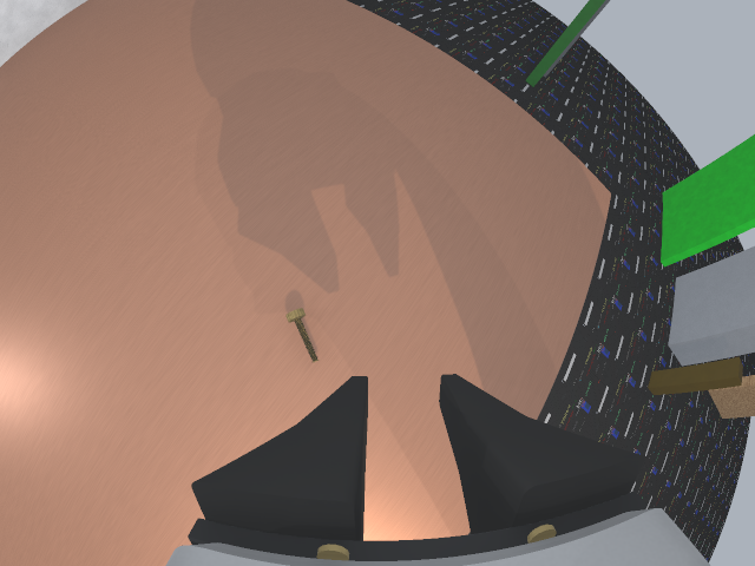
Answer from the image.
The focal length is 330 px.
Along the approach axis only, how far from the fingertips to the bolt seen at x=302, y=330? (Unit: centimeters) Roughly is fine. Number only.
4
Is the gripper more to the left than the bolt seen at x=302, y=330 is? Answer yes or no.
no
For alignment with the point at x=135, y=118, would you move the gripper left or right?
left
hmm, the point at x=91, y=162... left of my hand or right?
left
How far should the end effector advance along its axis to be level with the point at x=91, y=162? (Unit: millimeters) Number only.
56
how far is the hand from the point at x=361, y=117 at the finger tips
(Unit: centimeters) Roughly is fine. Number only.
19
